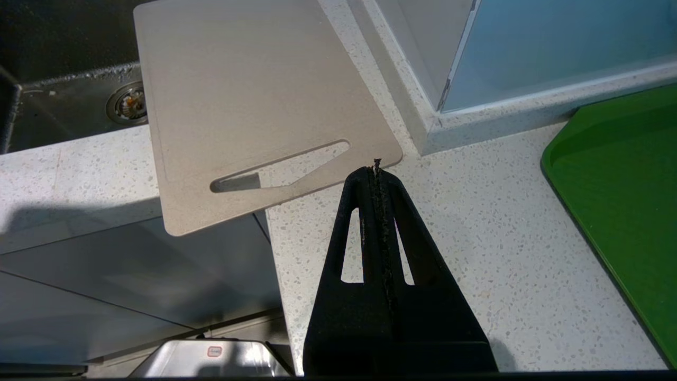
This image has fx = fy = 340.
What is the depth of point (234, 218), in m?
0.327
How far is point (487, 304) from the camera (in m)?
0.285
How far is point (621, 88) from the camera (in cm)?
35.0
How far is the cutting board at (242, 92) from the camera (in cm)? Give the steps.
Physical size ≈ 24.3 cm
Edge pixels: (150, 123), (350, 58)
Size in pixels = √((350 − 150)² + (123 − 58)²) = 210 px
Distance = focal length × physical size ÷ size in pixels = 340 × 24.3 ÷ 210 = 39.3 cm
